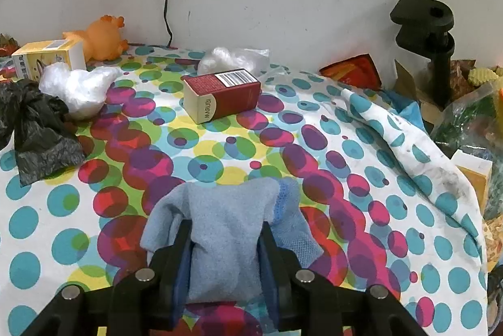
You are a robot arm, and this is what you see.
<question>Which of the orange rubber toy or the folded light blue cloth sock at (228, 229) survives longer if the picture is cropped downward from its top?</question>
<answer>the folded light blue cloth sock</answer>
<question>Suppose the folded light blue cloth sock at (228, 229) and the white plastic wad were shifted, keeping their distances from the camera, so it looked straight through both. Which would be at the back, the white plastic wad or the folded light blue cloth sock at (228, 229)?</question>
<answer>the white plastic wad</answer>
<question>Suppose the frame gets spun around a half turn. Would the white plastic wad then be to the left or right of the folded light blue cloth sock at (228, 229)?</question>
<answer>right</answer>
<question>After turning this image a quarter turn counterclockwise, is the orange rubber toy below or above the folded light blue cloth sock at (228, 229)?</question>
<answer>below</answer>
<question>If the camera's near clipping plane were pushed steadily outward, which of the orange rubber toy or the folded light blue cloth sock at (228, 229) would get clipped first?</question>
<answer>the folded light blue cloth sock</answer>
<question>With y measured upward from the image's bottom edge, which of the folded light blue cloth sock at (228, 229) or the orange rubber toy comes first when sorting by y ascending?</question>
<answer>the folded light blue cloth sock</answer>
